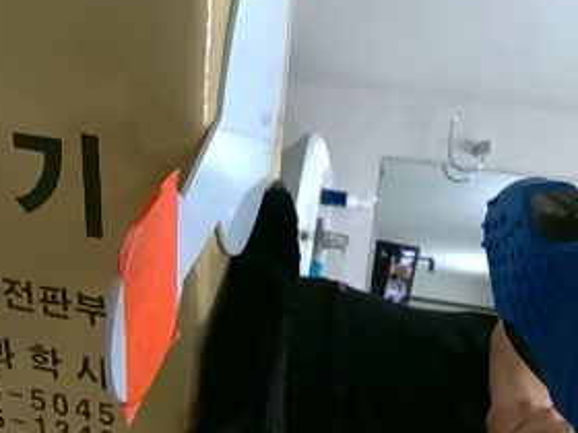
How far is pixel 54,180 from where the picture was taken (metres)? 0.134 m
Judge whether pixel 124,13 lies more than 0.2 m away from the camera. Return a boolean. false
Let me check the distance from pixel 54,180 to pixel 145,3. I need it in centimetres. 3.7 cm
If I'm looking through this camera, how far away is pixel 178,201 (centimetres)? 11.5 cm
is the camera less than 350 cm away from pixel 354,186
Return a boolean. true
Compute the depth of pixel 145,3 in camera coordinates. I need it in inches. 4.5 in
